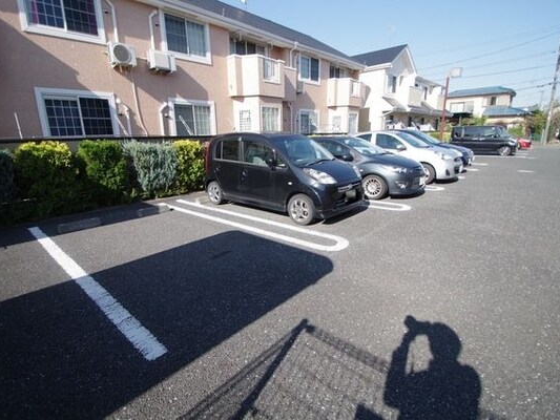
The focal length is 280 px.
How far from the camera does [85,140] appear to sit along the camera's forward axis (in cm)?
645

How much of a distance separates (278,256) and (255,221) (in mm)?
1746

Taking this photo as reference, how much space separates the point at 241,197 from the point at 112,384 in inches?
178

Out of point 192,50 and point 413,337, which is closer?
point 413,337

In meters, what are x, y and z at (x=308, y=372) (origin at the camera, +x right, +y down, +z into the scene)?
(0.21, 1.20, 2.10)

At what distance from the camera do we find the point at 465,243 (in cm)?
439

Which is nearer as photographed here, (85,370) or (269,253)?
(85,370)

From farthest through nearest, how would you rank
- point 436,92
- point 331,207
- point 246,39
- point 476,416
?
point 436,92 → point 246,39 → point 331,207 → point 476,416

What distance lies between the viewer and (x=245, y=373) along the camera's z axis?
2.10 m

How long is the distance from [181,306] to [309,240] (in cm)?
226

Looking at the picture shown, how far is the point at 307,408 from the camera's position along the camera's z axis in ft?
6.00

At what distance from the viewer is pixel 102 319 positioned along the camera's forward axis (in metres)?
2.73

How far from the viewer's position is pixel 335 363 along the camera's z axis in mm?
2172

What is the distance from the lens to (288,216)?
5893 millimetres

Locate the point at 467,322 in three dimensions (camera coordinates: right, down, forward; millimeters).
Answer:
(1709, 1031, 2616)

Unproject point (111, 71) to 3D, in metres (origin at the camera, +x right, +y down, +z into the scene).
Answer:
(-5.25, -4.32, 8.84)

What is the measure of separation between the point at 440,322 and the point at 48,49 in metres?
10.7

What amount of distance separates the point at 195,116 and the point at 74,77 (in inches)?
163

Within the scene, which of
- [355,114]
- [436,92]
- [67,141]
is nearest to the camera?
[67,141]

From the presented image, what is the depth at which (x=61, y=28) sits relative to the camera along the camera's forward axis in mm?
7838

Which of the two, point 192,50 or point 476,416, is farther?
point 192,50

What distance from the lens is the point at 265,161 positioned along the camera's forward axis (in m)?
5.71

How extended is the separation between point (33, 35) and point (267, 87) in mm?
7847
